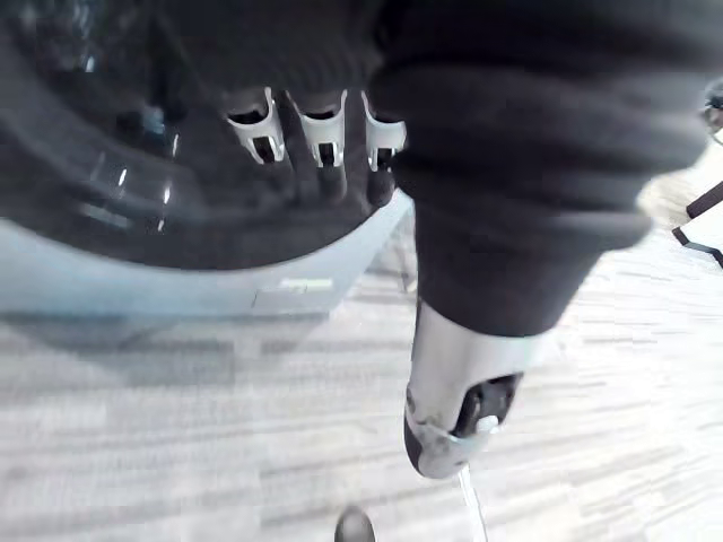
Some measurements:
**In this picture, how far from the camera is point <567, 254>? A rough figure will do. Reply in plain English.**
Roughly 9 centimetres from the viewpoint.

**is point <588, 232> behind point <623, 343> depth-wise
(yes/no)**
No

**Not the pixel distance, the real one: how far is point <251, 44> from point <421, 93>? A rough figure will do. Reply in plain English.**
Roughly 5 centimetres.

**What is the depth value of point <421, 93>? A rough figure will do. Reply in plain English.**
8 centimetres from the camera.

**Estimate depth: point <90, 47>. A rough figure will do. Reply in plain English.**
Depth: 19 centimetres.

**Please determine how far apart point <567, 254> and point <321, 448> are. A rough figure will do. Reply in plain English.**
About 64 centimetres, straight-line.

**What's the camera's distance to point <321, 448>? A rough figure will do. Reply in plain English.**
About 63 centimetres from the camera.

